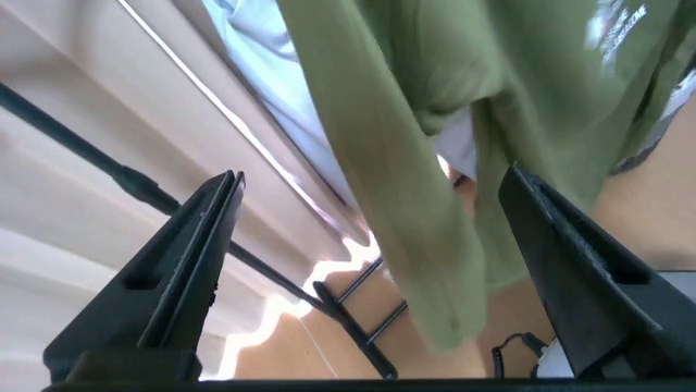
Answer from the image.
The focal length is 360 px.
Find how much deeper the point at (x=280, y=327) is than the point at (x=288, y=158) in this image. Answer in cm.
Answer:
Roughly 39.1 centimeters.
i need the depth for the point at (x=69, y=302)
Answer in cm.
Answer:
Estimated at 77.5 centimeters.
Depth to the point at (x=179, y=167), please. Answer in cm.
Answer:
Its depth is about 77.1 centimeters.
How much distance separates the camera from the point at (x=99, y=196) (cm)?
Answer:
Estimated at 70.6 centimeters.
